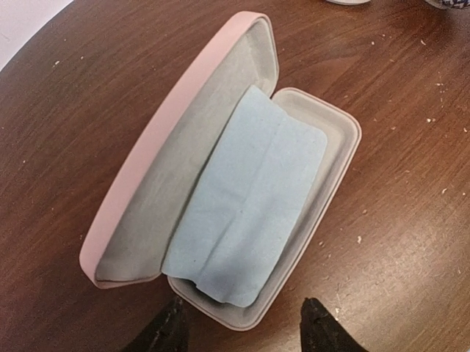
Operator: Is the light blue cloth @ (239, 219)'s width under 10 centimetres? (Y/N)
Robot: Y
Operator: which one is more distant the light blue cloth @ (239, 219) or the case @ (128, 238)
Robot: light blue cloth
